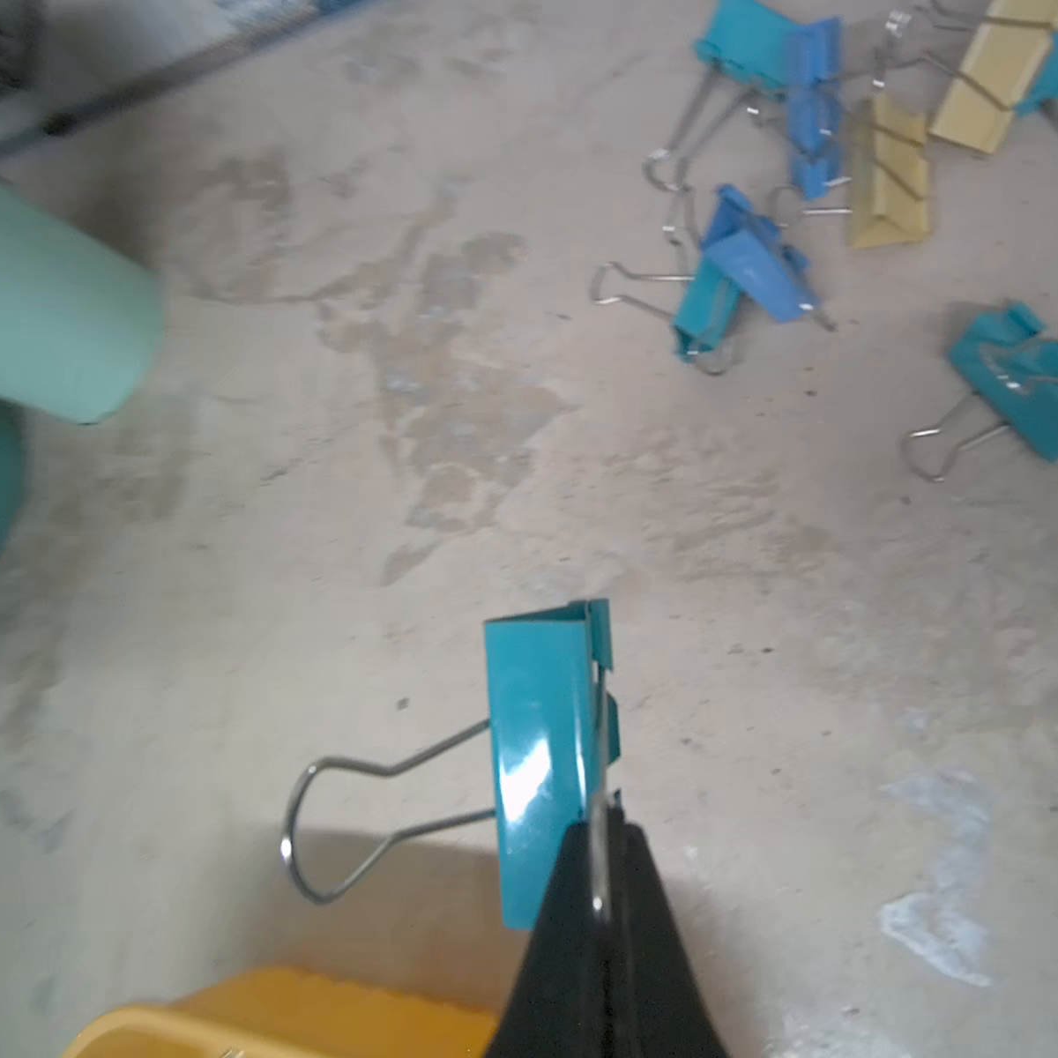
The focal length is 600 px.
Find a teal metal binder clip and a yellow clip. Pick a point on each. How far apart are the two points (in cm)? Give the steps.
Teal metal binder clip: pixel (1021, 368), depth ≈ 20.5 cm
Yellow clip: pixel (1009, 49), depth ≈ 21.3 cm
Offset in the image plane ≈ 10.9 cm
Depth offset = 21.3 − 20.5 = 0.8 cm
Distance = √(offset in the image plane² + depth offset²) = √(10.9² + 0.8²) = 10.9 cm
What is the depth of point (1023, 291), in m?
0.222
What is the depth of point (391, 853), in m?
0.257
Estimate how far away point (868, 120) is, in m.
0.239
